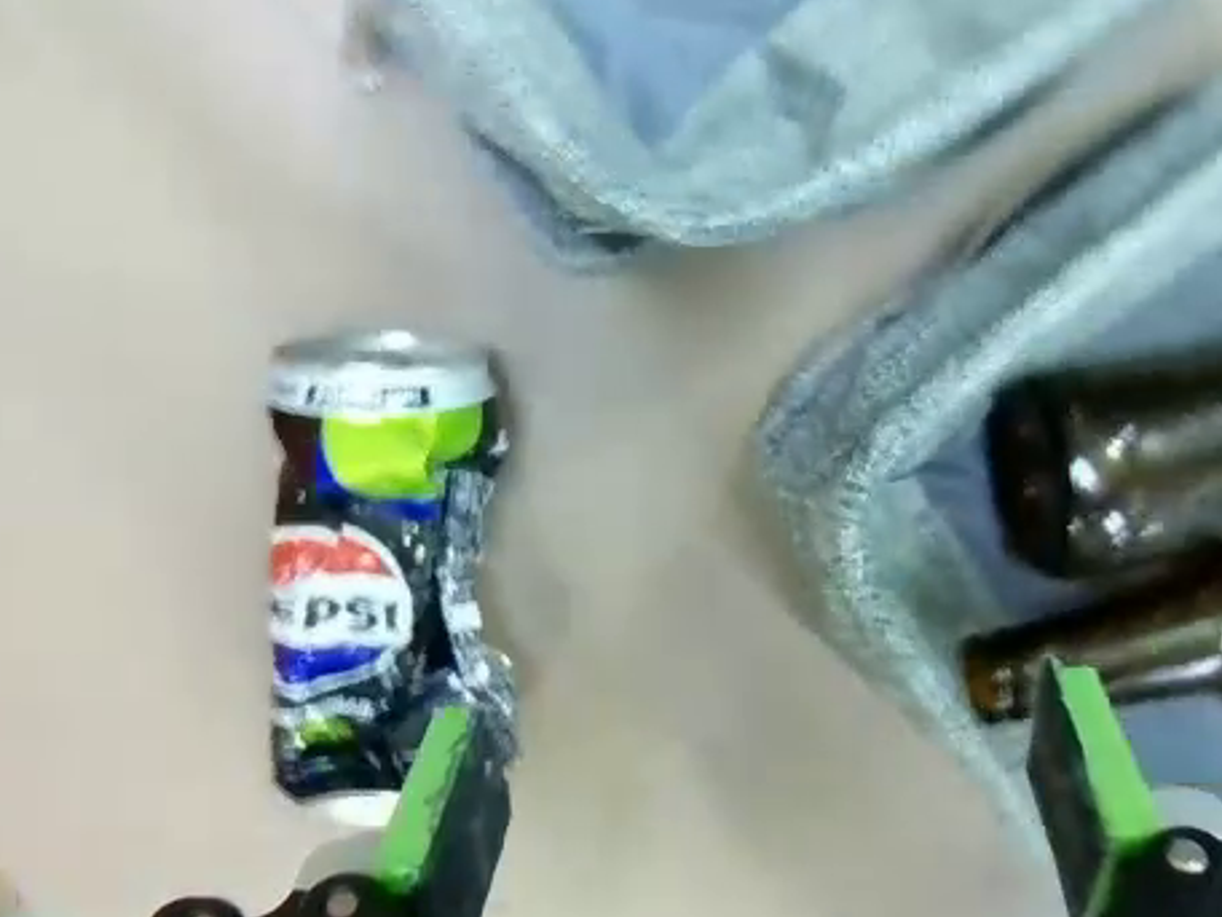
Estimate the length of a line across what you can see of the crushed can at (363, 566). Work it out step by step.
Real size ~ 5.3 cm
Endpoints: (268, 567), (477, 565)
Size in pixels = sqrt((477 - 268)**2 + (567 - 565)**2) = 209 px
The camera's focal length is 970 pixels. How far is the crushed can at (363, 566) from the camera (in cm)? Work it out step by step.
Distance from the camera = focal length * real size / size in pixels = 970 * 5.3 / 209 = 24.6 cm
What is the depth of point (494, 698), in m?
0.252
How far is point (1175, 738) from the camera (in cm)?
27.1
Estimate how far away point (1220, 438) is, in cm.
20.3
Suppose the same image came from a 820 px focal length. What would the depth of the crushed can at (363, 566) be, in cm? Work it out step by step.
Distance from the camera = focal length * real size / size in pixels = 820 * 5.3 / 209 = 20.8 cm
